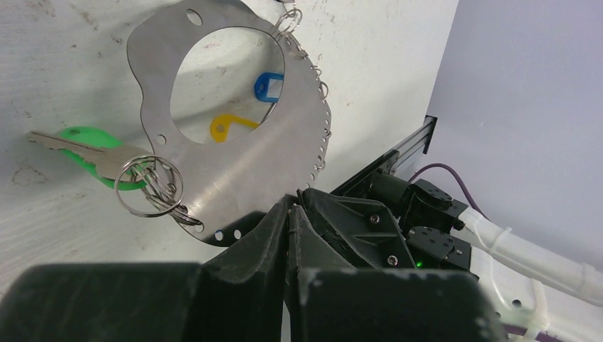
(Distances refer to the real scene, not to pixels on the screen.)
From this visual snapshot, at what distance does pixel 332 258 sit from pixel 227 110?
161 mm

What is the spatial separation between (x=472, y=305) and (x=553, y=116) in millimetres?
703

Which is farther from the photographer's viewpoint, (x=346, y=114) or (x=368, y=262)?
(x=346, y=114)

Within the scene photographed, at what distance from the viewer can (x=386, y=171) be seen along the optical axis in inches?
21.30

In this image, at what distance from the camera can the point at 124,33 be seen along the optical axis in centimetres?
14.7

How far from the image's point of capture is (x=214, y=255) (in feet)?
0.863

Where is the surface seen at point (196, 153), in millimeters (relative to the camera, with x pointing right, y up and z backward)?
(-52, 9, -151)

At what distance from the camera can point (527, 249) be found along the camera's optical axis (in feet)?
1.212

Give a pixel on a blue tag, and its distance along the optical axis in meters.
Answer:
[269,86], 0.236 meters

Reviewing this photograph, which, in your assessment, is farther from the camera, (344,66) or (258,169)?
(344,66)

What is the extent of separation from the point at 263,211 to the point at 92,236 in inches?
3.93

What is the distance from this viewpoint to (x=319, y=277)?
33 mm

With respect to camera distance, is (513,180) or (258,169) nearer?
(258,169)

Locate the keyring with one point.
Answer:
(165, 188)

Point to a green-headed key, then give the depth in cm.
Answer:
(92, 153), 13.6 cm

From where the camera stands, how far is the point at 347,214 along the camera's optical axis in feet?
0.630

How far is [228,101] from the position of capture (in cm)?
21.4

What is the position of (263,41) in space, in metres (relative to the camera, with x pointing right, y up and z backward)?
(-0.027, 0.092, -0.218)

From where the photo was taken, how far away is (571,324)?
0.269 meters

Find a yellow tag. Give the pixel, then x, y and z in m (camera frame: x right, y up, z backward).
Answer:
(231,126), at (-0.051, 0.032, -0.224)

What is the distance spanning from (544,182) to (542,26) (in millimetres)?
290
